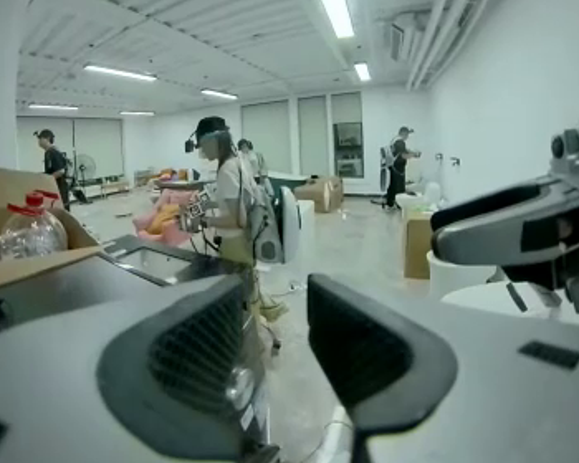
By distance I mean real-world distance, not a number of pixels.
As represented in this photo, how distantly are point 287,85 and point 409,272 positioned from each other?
12.672 feet

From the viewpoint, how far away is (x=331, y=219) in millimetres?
4495

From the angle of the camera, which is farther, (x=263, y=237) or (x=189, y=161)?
(x=189, y=161)

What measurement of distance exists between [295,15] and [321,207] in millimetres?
3302

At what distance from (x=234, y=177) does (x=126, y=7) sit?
7.368 ft

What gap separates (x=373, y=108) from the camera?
429.9 cm

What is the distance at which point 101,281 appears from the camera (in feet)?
1.618

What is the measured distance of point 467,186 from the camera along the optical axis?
2728 millimetres

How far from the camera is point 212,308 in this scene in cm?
9.2

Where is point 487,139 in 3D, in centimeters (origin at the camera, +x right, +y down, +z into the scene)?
(197.4, -76.4, 200.7)

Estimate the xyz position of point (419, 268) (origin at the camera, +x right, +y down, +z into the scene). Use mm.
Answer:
(1297, 422, 2473)

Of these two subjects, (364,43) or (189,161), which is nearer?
(364,43)

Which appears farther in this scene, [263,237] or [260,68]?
[260,68]

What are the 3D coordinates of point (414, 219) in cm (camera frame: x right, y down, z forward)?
(122.3, -7.6, 237.1)

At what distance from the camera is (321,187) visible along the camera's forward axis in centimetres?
457.7

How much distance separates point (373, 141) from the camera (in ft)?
14.794

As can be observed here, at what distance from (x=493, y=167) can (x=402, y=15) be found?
6.244ft

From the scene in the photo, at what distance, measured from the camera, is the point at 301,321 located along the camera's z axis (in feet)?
6.857

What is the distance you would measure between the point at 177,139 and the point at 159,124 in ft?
1.843

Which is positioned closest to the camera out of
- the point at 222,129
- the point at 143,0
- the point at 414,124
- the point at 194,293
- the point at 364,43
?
the point at 194,293

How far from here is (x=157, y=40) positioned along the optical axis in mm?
2179

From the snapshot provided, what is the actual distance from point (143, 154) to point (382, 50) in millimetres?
5113

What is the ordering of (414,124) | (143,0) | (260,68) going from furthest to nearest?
(414,124) → (260,68) → (143,0)
